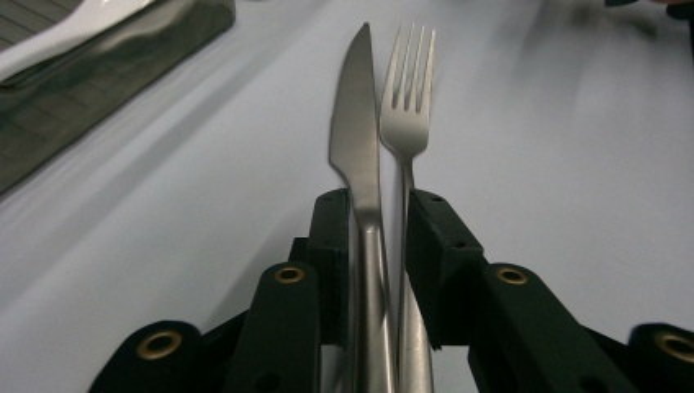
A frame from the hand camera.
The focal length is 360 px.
Query: Is the gap between the camera and the point at (272, 230) smaller than 30 centimetres? (yes/no)
Result: yes
Query: Which one is more in the foreground, the point at (681, 138) or the knife located at (356, 140)?
Result: the knife located at (356, 140)
Query: Say the depth of the fork located at (406, 90).
Result: 17.4 centimetres
Query: I need to know which of the point at (239, 108) and the point at (48, 174) is farther from the camera.
Result: the point at (239, 108)
Query: Quick one: depth of the point at (508, 238)?
Result: 14.4 centimetres
